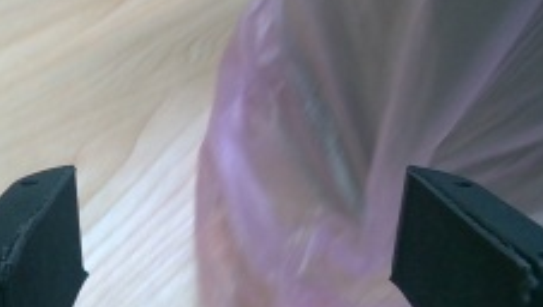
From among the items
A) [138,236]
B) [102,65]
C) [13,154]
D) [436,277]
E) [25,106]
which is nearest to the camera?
[436,277]

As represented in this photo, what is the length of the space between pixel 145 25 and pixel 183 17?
0.083 feet

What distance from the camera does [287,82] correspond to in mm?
282

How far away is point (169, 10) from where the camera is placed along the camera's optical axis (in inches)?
13.20

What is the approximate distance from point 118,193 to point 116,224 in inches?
0.69

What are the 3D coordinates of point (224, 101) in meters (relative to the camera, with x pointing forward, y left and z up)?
(0.279, 0.026, 0.027)

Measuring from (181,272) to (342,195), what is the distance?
8.1 centimetres

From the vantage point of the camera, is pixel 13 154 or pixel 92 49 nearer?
pixel 13 154

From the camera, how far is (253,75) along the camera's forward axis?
0.294m

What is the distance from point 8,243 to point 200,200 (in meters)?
0.159

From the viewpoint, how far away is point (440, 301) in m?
0.095

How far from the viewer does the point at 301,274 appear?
0.690 ft

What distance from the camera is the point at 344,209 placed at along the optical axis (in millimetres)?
234

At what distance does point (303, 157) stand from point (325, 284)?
6.8 centimetres

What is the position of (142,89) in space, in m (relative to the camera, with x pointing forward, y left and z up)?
(0.277, 0.070, 0.034)

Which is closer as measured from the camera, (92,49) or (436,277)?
(436,277)

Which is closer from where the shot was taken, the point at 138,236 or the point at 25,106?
the point at 138,236

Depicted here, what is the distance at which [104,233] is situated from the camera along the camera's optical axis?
21.0cm

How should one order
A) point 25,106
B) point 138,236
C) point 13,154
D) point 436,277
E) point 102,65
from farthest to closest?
point 102,65
point 25,106
point 13,154
point 138,236
point 436,277

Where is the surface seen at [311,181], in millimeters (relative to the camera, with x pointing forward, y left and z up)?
(245, -17, -13)

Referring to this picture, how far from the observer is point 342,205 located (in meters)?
0.236

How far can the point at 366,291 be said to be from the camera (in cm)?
20.9

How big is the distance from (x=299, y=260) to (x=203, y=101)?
0.347ft
